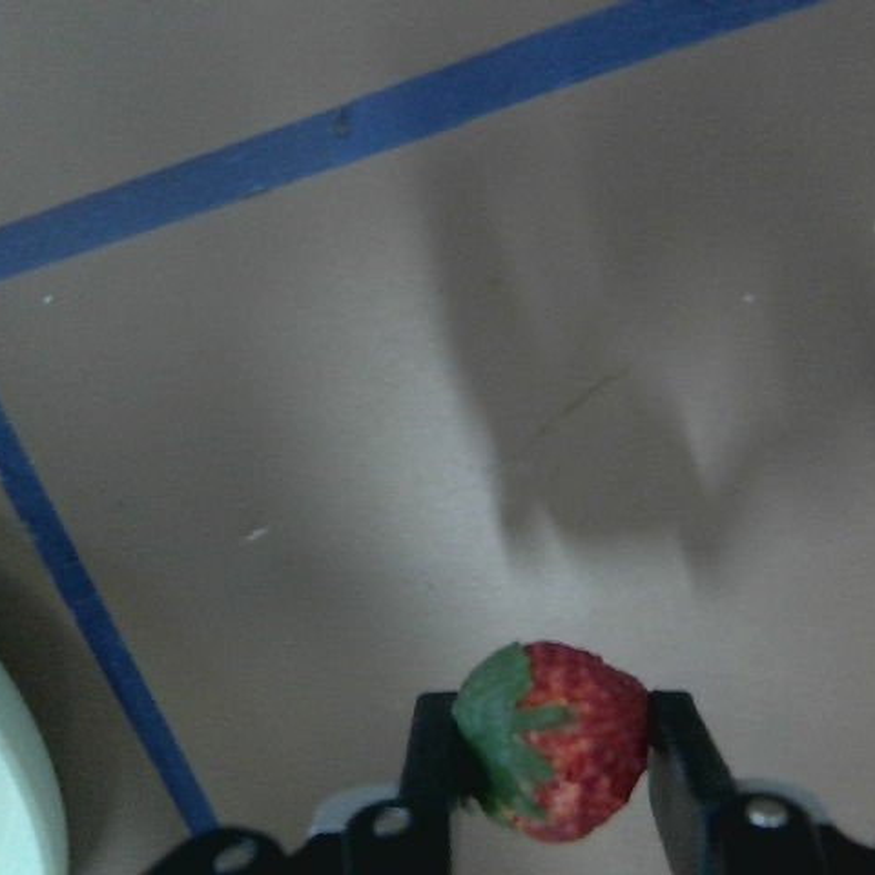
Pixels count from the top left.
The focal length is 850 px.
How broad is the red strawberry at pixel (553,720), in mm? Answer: 32
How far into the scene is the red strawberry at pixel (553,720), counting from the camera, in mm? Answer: 133
